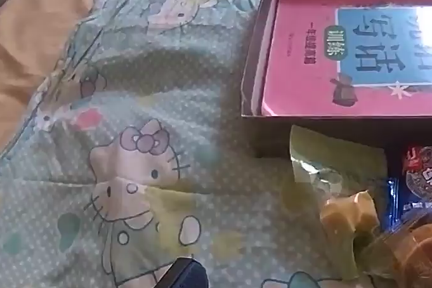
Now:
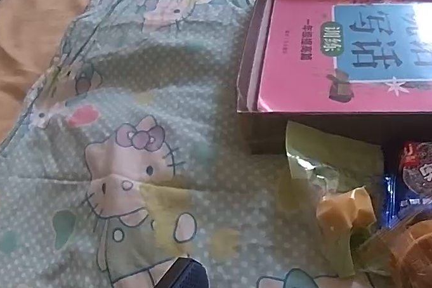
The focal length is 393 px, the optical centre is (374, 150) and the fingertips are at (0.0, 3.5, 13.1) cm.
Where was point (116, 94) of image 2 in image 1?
[121, 97]
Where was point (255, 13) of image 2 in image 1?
[259, 17]
